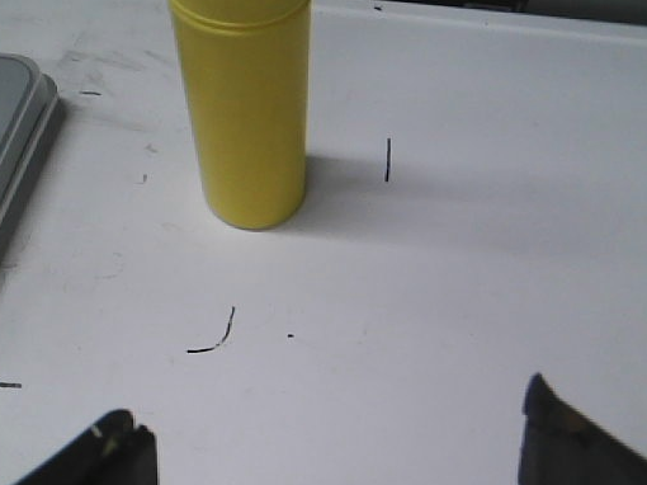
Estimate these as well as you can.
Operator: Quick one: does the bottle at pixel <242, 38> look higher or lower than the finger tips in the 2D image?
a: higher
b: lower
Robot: a
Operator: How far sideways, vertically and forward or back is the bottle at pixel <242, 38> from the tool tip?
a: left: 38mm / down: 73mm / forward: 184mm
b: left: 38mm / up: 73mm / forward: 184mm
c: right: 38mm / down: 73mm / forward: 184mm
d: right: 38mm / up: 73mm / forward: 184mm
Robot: b
